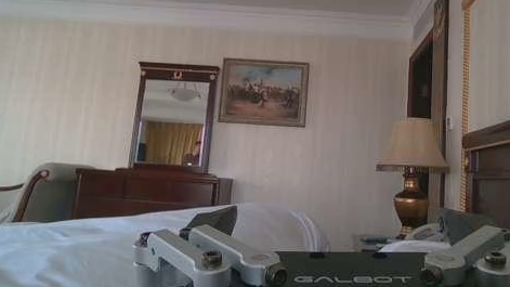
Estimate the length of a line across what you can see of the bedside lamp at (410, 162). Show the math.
Real size ≈ 57.2 cm
Opposite edges: (397, 122), (427, 215)
Size in the image = √((427 - 397)² + (215 - 122)²) = 98 px
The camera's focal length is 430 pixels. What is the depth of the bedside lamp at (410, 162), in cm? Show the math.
Depth = focal length × real size / size in the image = 430 × 57.2 / 98 = 251.0 cm
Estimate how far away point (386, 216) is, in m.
3.751
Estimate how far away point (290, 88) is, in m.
3.923
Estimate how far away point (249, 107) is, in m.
3.893
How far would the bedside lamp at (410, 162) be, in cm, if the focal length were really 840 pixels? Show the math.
Depth = focal length × real size / size in the image = 840 × 57.2 / 98 = 490.3 cm
